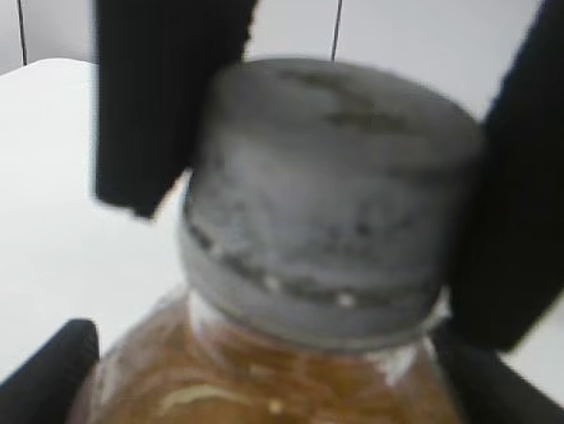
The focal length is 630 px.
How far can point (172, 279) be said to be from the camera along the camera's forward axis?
37.5 cm

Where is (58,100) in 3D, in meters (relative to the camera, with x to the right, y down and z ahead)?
(-0.223, -0.111, 0.611)

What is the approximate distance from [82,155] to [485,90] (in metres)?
0.367

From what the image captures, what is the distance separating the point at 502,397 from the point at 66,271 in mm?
324

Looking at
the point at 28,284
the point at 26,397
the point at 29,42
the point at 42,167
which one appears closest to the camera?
the point at 26,397

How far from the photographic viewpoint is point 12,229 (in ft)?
1.337

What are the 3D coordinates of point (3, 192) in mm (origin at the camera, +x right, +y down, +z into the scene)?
(-203, -14, 449)

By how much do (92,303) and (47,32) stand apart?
1.536ft

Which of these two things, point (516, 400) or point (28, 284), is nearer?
point (516, 400)

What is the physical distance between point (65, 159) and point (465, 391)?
45.8cm

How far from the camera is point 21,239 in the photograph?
39.8 cm

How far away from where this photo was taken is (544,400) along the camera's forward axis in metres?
0.093

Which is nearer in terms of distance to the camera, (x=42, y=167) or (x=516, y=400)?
(x=516, y=400)

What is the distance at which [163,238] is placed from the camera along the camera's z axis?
41.2 cm

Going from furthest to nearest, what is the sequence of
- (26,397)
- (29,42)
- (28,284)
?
(29,42) > (28,284) > (26,397)

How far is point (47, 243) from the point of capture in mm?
396

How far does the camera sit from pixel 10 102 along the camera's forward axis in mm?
597

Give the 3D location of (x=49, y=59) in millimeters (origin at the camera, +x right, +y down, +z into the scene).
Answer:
(-274, -180, 721)

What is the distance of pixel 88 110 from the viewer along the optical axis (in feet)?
1.945

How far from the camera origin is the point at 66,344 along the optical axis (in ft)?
0.347

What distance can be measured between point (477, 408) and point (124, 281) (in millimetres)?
300

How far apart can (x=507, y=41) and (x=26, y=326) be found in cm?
45.8
